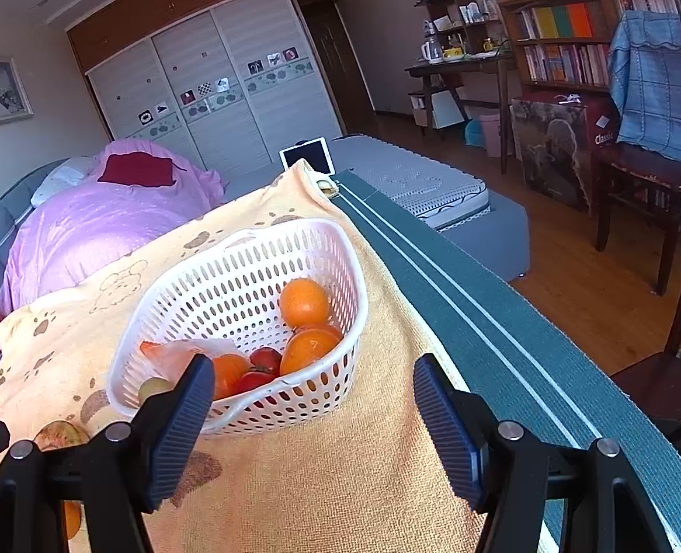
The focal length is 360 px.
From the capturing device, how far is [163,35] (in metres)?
2.777

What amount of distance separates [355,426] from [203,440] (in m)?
0.106

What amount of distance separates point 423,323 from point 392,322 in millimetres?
24

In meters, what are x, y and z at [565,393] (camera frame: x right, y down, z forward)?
(0.133, 0.068, 0.174)

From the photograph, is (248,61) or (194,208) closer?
(194,208)

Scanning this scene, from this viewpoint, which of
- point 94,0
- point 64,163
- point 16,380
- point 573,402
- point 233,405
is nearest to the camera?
point 233,405

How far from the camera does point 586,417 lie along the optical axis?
6.15 inches

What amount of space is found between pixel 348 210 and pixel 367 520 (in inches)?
14.65

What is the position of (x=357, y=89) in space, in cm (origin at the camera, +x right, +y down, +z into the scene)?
(30.9, -286.8, 500.3)

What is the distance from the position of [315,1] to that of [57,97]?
3783mm

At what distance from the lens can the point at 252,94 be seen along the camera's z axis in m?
3.334

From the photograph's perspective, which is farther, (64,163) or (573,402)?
(64,163)

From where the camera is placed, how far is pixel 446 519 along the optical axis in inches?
5.43

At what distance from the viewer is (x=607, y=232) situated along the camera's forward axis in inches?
46.30

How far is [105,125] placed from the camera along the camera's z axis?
9.991 ft

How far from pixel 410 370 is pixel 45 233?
154.7 centimetres

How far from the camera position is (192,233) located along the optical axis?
0.525 meters

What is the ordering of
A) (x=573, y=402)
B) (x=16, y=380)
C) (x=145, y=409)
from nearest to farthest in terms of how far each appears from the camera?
(x=145, y=409) < (x=573, y=402) < (x=16, y=380)

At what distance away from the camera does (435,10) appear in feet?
7.832

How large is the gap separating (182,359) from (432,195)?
3.657 ft

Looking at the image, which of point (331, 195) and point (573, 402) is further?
point (331, 195)

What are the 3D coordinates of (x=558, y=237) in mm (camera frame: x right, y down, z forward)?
(979, -165, 1397)

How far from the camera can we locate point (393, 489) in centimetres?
16.0
